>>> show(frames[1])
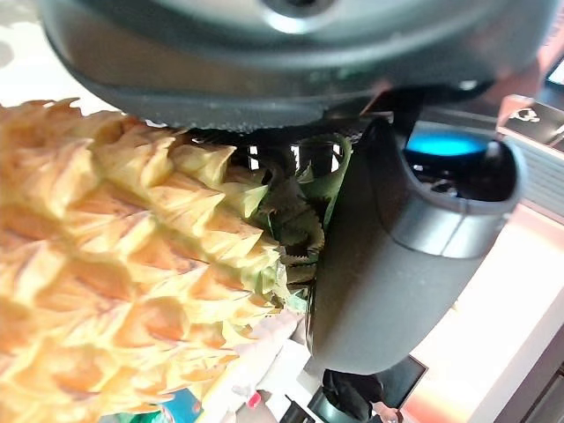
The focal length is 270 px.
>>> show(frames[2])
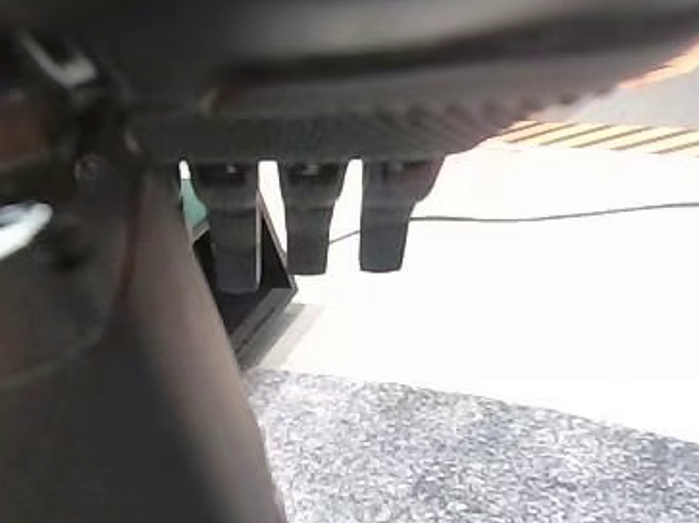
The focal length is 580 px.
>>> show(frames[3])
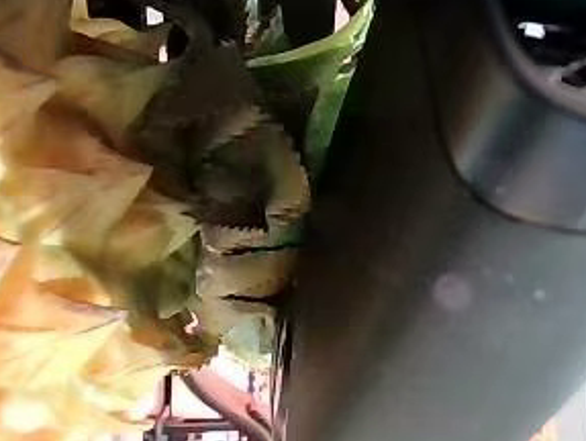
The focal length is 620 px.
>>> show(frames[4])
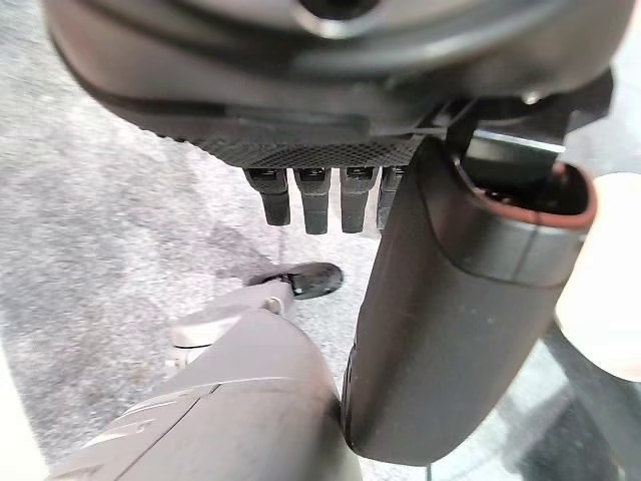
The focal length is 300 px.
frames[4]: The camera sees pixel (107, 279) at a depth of 55.4 centimetres.
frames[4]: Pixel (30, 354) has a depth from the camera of 52.5 centimetres.
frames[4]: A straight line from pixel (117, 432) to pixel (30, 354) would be 59.5 centimetres long.
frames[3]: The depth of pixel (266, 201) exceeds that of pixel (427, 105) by 2.4 centimetres.
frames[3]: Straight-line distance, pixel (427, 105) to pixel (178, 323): 4.9 centimetres.
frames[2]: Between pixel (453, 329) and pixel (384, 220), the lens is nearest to pixel (384, 220).
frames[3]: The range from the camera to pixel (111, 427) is 8.6 centimetres.
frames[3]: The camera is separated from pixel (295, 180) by 7.7 centimetres.
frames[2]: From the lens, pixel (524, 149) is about 104.0 centimetres away.
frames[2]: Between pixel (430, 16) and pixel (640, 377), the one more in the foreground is pixel (430, 16).
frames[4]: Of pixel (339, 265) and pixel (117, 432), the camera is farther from pixel (339, 265).
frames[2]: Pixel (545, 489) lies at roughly 49.9 centimetres from the camera.
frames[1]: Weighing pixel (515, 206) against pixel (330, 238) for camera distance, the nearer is pixel (515, 206).
